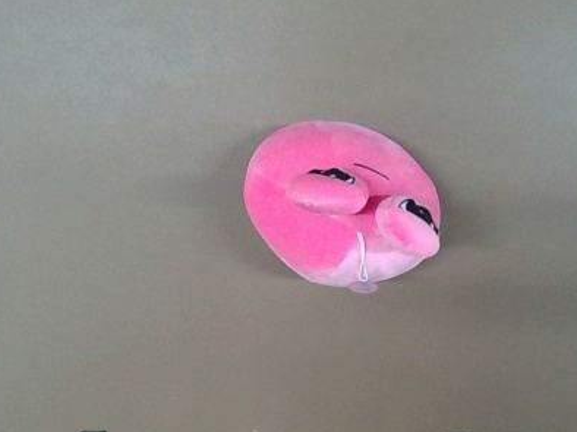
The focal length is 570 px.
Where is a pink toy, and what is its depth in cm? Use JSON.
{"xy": [333, 199], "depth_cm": 41.8}
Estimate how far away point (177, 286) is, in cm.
62.8
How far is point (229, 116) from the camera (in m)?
0.58
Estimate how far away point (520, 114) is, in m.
0.58
